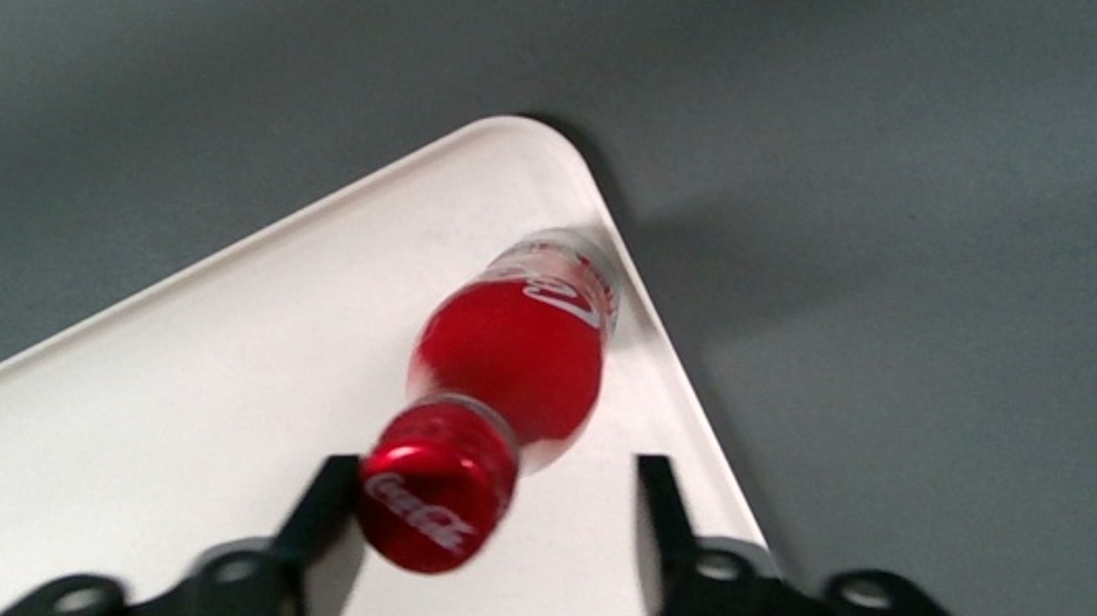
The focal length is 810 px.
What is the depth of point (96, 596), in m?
0.100
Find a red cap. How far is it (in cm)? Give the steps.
Position in the image: (442, 467)
Edge pixels: (385, 555), (489, 410)
Apparent size = √((489 - 385)² + (555 - 410)²) = 178 px
Actual size ≈ 3.0 cm
Distance from the camera = focal length × actual size / apparent size = 810 × 3.0 / 178 = 13.7 cm
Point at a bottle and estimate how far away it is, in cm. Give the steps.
Position in the image: (508, 354)
Edge pixels: (416, 341), (557, 455)
Apparent size = √((557 - 416)² + (455 - 341)²) = 181 px
Actual size ≈ 4.3 cm
Distance from the camera = focal length × actual size / apparent size = 810 × 4.3 / 181 = 19.2 cm
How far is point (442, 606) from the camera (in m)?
0.334
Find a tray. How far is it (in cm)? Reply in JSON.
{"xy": [161, 431], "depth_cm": 34.5}
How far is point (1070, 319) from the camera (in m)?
0.295
